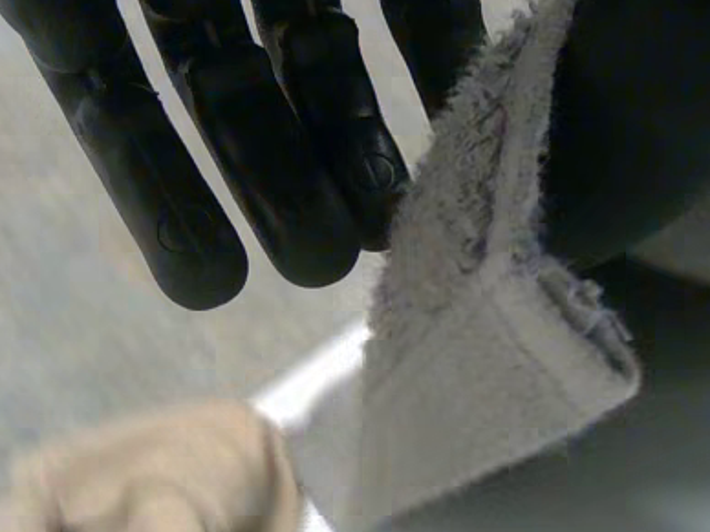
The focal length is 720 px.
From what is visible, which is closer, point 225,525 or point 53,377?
point 225,525

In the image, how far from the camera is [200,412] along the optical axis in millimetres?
386

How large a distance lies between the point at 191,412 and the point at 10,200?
0.268 m

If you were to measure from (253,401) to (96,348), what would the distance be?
0.130 metres

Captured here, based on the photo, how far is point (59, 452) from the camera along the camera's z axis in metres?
0.409

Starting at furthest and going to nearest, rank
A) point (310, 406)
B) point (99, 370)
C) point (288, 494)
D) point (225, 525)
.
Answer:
1. point (99, 370)
2. point (310, 406)
3. point (288, 494)
4. point (225, 525)

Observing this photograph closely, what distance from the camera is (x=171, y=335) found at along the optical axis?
1.901ft

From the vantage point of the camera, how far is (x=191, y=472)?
1.001 ft

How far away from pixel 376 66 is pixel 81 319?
30.7cm

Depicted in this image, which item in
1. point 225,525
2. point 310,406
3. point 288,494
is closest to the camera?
point 225,525

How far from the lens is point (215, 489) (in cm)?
29.7

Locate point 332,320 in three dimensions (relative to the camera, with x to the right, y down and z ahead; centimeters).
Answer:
(-1.9, 4.6, 59.9)

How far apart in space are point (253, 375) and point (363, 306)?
10.7 centimetres

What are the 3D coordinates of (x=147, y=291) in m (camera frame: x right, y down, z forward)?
(-0.163, 0.021, 0.573)

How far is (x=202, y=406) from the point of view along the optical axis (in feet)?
1.308

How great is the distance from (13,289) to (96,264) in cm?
6.3

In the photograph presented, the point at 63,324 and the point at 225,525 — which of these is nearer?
the point at 225,525

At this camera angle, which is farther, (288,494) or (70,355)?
(70,355)

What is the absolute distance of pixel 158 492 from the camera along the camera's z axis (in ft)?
0.957

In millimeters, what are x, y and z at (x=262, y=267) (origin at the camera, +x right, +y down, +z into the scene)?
(-74, 2, 585)

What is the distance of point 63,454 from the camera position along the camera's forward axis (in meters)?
0.405

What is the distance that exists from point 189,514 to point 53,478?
15.8cm

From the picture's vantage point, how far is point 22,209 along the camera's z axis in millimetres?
553
